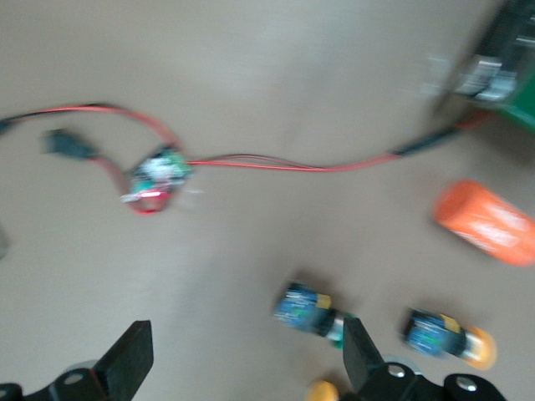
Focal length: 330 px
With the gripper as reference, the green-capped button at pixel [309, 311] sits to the right.
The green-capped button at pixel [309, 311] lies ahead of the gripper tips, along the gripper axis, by 14.2 cm.
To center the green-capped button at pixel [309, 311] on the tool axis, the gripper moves 4.8 cm right and 5.3 cm down.
